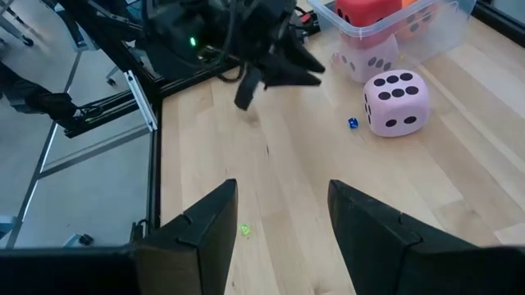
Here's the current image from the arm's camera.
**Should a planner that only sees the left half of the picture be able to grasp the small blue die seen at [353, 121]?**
no

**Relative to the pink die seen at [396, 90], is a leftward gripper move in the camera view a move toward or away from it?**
away from

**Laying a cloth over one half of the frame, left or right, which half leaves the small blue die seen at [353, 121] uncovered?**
left

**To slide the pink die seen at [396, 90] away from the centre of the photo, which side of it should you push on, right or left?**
left

